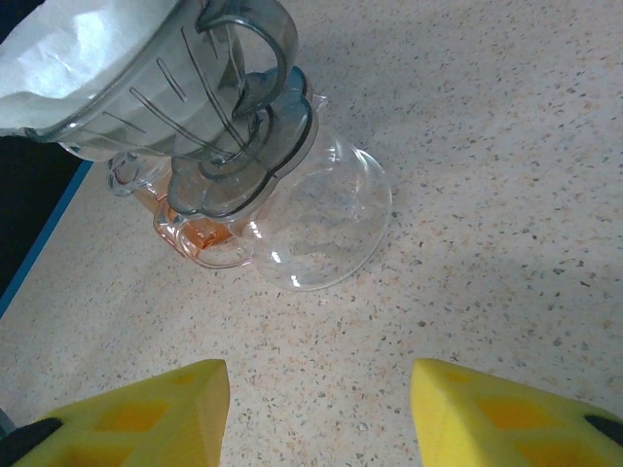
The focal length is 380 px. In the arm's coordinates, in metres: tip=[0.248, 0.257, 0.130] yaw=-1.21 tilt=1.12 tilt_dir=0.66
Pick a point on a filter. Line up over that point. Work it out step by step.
Filter: pixel (68, 53)
Where the gripper would land: (448, 428)
Gap right in the image ≈ -0.047 m
Gap up in the image ≈ 0.087 m
Image right, in the arm's axes = (cos(yaw), sin(yaw)) = (cos(-1.21), sin(-1.21)) = (0.353, -0.936)
Image up, in the arm's axes = (-sin(yaw), cos(yaw)) = (0.936, 0.353)
Move = gap right · image right + gap up · image up = -0.047 · (0.353, -0.936) + 0.087 · (0.936, 0.353) = (0.065, 0.075) m
New position = tip + move = (0.248, 0.257) + (0.065, 0.075) = (0.313, 0.332) m
Distance to move = √(0.065² + 0.075²) = 0.099 m
Lined up to begin with (within 0.02 m)? 0.099 ≥ 0.02, so no
